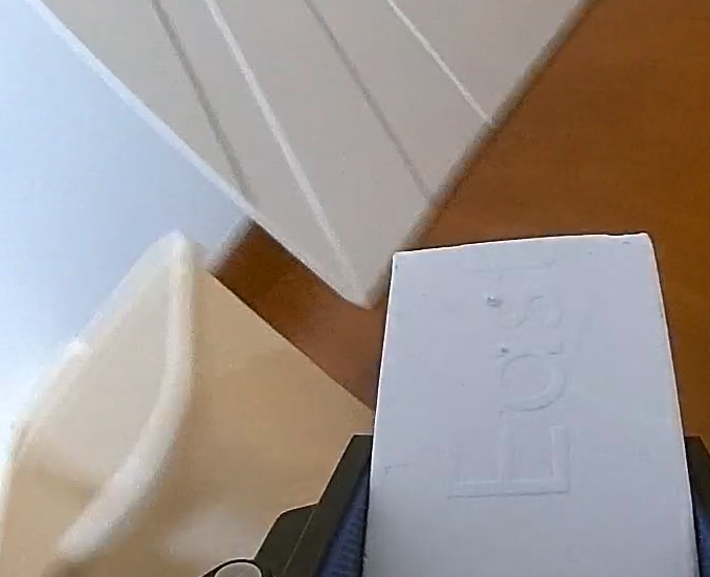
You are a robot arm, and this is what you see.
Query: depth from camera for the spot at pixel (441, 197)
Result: Approximately 76.2 centimeters.
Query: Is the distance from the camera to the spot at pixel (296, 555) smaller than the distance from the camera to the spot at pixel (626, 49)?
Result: Yes.
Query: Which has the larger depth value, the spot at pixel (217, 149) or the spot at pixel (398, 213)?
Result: The spot at pixel (398, 213), it's more distant.
